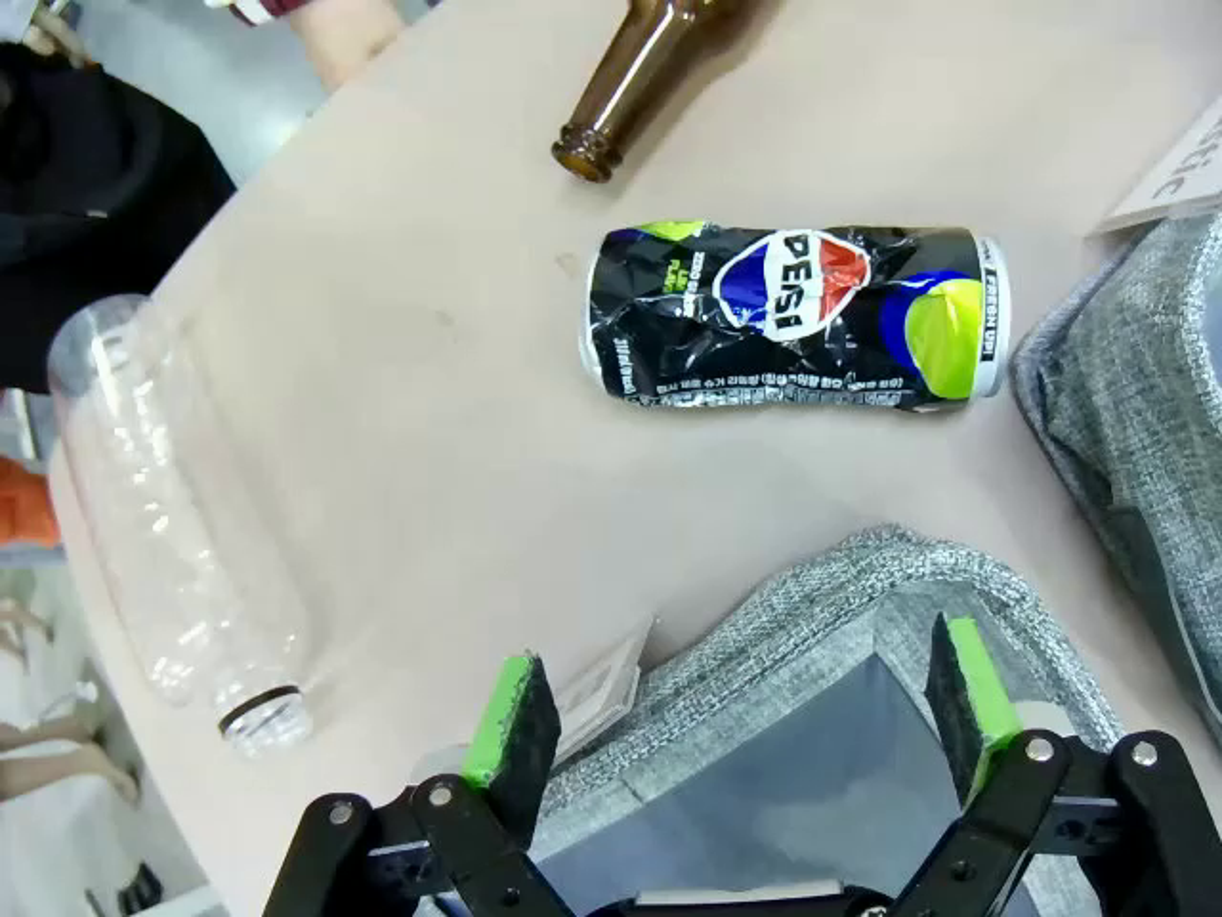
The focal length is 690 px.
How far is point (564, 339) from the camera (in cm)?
26.6
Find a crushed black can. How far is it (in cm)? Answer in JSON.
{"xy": [707, 316], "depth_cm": 20.2}
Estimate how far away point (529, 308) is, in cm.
27.1
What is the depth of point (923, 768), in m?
0.209
